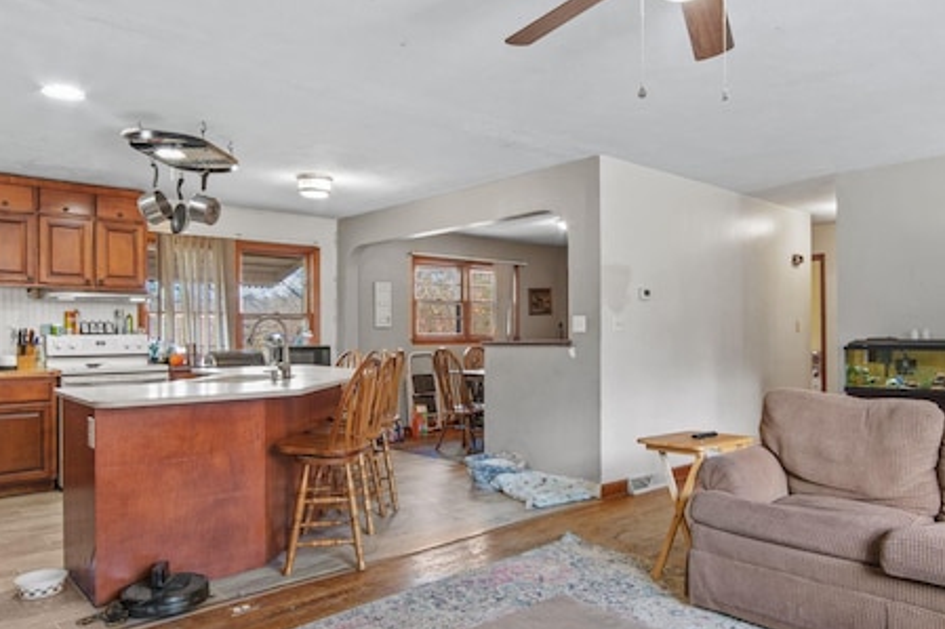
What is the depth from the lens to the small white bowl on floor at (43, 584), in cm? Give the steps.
Opposite edges: (13, 586), (67, 578)
Physical size parallel to the image plane ≈ 23.7 cm
Size in pixels = √((67 − 13)² + (586 − 578)²) = 55 px
Focal length ≈ 670 px
Distance = focal length × physical size / size in pixels = 670 × 23.7 / 55 = 288.7 cm
